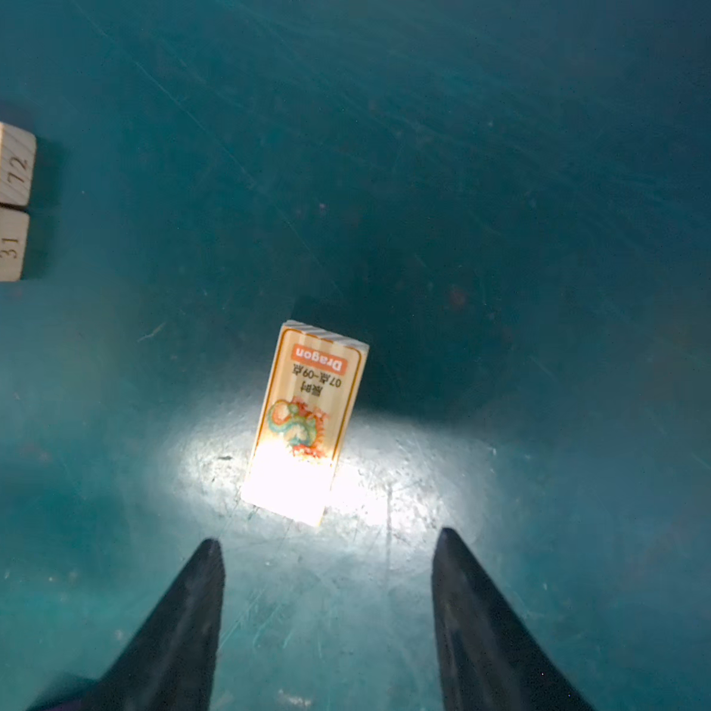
[INFO] the printed plank at pixel (x=307, y=422) from gripper fingertips (cm): 4.4
